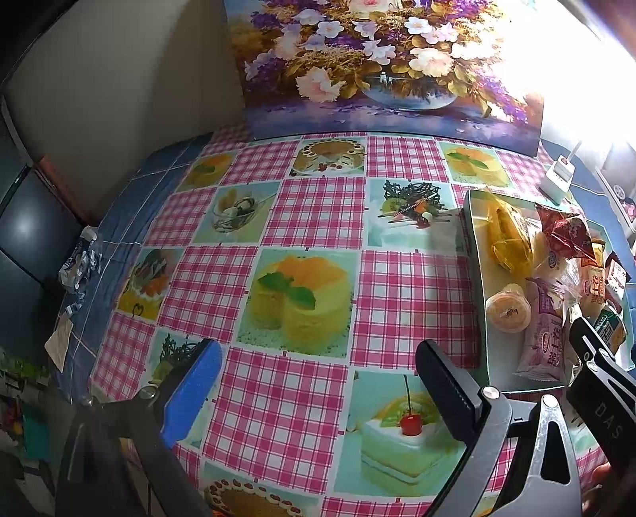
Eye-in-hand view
1. What's the camera's distance to the checked cloth at 310,223?
29.8 cm
2. Tell me how far it is between pixel 381,415 and the checked cloth at 310,223.
22.8 cm
3. I want to know how far pixel 300,389 is from pixel 141,414.
16.8 cm
